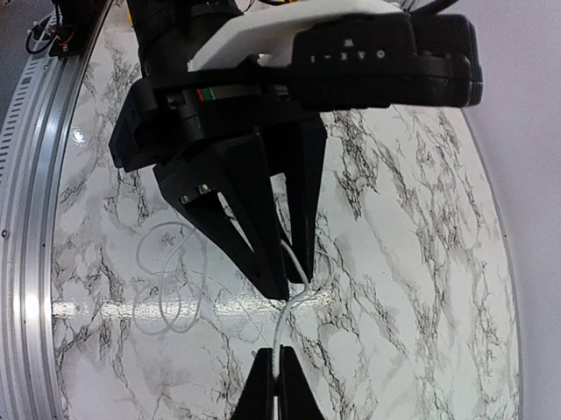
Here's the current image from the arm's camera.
**Is point (x=276, y=107) nearer the camera than point (x=146, y=115), or is it the reverse?**
It looks like point (x=146, y=115) is nearer.

**Would you say point (x=244, y=94) or point (x=280, y=374) is farther from the camera?**
Point (x=244, y=94) is further.

**In this picture, how far from the camera is point (x=61, y=79)? (in cm) A rough figure will do.**
That's 36 cm.

**Does point (x=91, y=171) lie beyond 50 cm of the camera?**
Nope.

**Less than 10 cm between the lens and point (x=211, y=395)?**
Nope.

**What's the distance between point (x=280, y=374) and point (x=146, y=115)? (in cm) A rough figure will do.**
~9 cm

